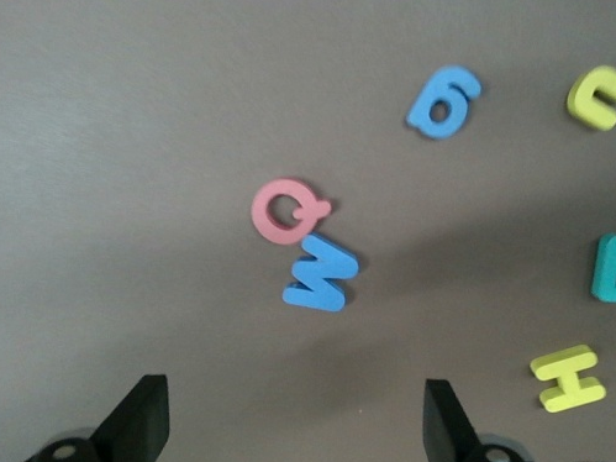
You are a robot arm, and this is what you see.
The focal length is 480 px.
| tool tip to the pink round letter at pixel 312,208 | 3.9 in |
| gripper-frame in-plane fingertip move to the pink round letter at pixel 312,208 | right 0.1 in / up 2.5 in |
